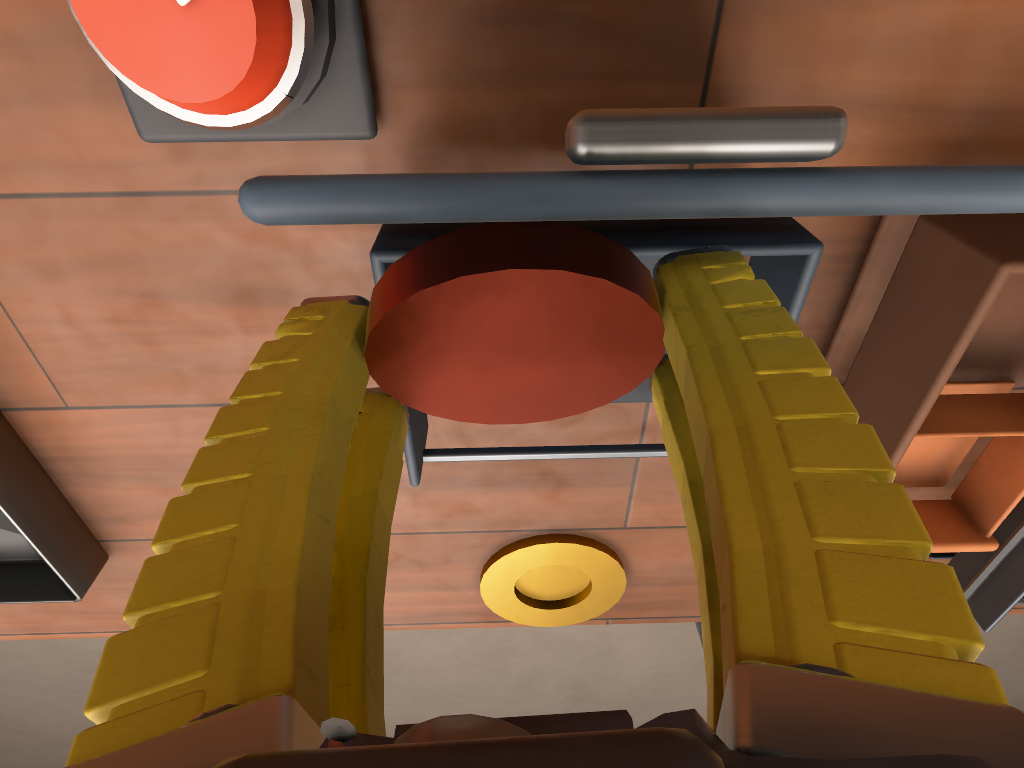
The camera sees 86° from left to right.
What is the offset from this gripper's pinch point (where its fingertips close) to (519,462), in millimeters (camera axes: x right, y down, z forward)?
(3, 58, 199)

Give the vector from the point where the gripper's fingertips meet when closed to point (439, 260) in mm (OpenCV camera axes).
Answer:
(-16, -16, -40)

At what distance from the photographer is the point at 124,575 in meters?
0.408

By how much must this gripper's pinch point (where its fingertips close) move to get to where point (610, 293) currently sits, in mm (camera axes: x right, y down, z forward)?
(18, -10, -37)

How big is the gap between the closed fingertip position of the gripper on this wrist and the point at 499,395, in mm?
12

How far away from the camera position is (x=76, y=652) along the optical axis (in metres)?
2.112

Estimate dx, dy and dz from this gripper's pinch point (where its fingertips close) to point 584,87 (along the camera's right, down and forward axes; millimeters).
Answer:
(27, -111, 72)

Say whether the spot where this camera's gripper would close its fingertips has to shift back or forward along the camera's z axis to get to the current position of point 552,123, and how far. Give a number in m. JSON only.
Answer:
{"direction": "forward", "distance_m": 0.080}

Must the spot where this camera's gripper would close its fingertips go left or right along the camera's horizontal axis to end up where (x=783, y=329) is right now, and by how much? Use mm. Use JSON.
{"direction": "right", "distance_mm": 48}

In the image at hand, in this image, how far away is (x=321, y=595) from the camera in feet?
0.266

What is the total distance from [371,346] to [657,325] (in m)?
0.064

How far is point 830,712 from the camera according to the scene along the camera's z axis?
0.164ft

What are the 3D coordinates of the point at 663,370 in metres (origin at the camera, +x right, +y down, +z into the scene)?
(0.041, -0.004, 0.147)

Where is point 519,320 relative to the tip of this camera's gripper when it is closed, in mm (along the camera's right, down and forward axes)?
(0, -6, -30)

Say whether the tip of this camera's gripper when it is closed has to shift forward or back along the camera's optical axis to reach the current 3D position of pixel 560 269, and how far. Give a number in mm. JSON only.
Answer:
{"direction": "back", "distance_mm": 44}

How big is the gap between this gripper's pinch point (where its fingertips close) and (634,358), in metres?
0.031

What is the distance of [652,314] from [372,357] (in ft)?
0.209

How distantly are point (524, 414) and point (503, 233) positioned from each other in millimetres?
66

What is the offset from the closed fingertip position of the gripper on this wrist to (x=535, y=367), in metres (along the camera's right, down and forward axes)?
(0.004, 0.004, -0.012)

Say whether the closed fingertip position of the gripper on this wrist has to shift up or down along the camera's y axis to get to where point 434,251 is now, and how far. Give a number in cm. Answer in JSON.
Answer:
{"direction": "up", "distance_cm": 1.9}
